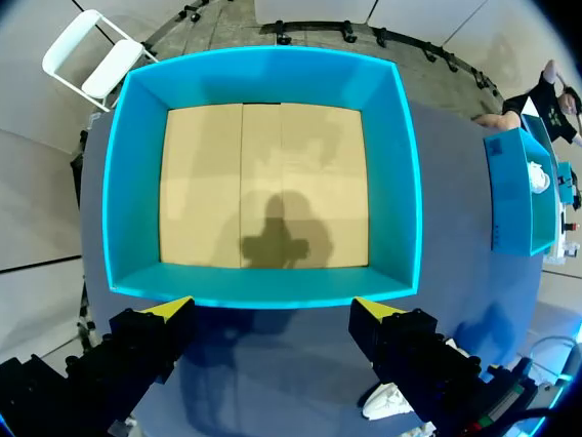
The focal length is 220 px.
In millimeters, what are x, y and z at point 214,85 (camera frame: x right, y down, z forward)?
(-112, -202, 270)

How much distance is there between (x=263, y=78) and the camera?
0.864ft

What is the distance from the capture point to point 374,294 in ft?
0.698

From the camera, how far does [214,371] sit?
1.088 feet

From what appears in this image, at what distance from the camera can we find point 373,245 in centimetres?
33.4

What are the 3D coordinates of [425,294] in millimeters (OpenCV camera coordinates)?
(283, 157, 368)

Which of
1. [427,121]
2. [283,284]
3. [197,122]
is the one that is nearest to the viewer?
[283,284]

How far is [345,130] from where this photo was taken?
0.346 meters

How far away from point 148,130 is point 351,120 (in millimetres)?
344

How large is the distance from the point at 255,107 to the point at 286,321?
37.2 centimetres

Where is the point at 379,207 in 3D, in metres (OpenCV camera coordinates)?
(0.136, -0.016, 0.312)

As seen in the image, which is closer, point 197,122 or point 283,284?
point 283,284

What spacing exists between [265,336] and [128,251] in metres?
0.264

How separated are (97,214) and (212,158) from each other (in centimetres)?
28.0

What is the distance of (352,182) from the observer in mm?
348

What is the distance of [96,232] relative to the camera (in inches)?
12.26

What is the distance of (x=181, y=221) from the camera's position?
0.325 meters

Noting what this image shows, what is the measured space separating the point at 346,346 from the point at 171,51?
1781mm

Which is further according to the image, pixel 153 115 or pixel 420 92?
pixel 420 92

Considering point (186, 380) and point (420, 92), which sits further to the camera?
point (420, 92)

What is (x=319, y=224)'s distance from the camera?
0.343 meters

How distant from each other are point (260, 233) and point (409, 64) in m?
1.715

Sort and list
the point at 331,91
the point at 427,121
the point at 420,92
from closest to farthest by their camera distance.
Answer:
the point at 331,91, the point at 427,121, the point at 420,92
